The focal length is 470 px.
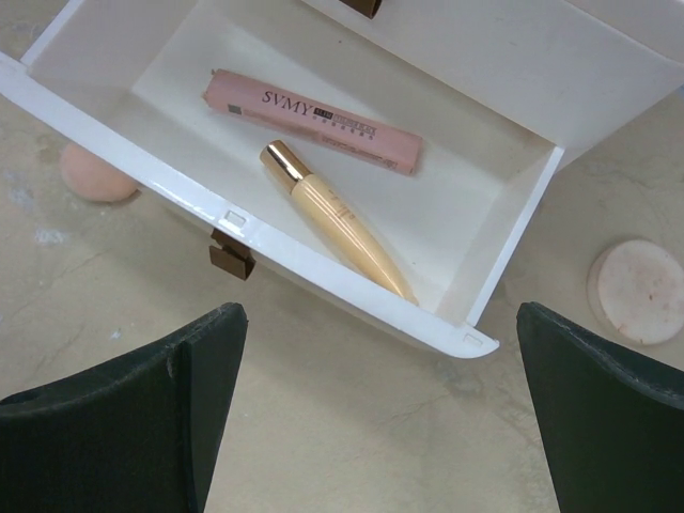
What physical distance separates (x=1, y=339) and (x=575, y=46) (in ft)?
1.294

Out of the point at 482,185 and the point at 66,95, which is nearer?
the point at 66,95

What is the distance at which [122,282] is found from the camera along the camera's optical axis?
0.355 metres

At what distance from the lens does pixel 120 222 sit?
14.28 inches

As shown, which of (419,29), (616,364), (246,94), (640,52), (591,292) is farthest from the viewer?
(591,292)

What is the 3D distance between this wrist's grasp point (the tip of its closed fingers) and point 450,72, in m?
0.132

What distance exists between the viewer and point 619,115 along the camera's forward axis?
19.0 centimetres

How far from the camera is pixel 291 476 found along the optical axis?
33.6 cm

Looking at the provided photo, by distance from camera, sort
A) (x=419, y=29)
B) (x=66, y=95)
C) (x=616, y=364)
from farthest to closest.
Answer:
(x=66, y=95) > (x=419, y=29) > (x=616, y=364)

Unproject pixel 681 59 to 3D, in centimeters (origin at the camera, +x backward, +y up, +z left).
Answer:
(-15.0, 6.9, -11.7)

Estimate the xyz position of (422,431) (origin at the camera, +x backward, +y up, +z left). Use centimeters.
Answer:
(-34.5, -13.2, -6.1)

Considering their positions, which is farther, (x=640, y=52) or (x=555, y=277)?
(x=555, y=277)

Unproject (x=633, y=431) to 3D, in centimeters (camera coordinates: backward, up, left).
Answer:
(-7.6, -3.1, -5.1)

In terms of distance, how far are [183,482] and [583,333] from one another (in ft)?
0.326

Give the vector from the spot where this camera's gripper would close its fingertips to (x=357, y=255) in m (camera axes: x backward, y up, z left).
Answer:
(-0.118, 0.018, 0.003)

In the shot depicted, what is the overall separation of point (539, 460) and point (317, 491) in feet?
0.562

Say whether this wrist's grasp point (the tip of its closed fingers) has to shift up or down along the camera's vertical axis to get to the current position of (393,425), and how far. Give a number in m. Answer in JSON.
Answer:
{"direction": "down", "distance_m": 0.110}

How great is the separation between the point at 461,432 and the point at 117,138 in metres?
0.298

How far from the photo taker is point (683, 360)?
0.364 m

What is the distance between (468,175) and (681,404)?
0.239m

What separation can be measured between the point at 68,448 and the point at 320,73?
0.883ft

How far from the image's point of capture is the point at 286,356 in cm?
35.1

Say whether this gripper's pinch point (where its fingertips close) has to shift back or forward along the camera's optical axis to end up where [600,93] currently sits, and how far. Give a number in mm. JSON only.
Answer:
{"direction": "forward", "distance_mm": 33}

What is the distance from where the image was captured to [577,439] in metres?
0.099

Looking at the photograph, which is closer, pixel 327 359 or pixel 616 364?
pixel 616 364

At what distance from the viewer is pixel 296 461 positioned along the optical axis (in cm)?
33.8

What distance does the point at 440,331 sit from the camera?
21.2cm
